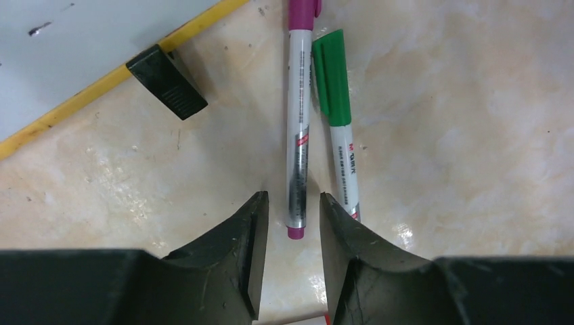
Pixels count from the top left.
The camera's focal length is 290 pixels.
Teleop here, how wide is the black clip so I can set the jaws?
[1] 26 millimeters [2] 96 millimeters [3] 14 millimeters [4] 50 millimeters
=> [3]
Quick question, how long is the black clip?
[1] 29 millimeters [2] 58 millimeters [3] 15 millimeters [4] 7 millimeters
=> [1]
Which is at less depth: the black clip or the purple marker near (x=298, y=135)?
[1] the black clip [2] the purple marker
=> [1]
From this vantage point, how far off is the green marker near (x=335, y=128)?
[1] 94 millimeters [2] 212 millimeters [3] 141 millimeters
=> [3]
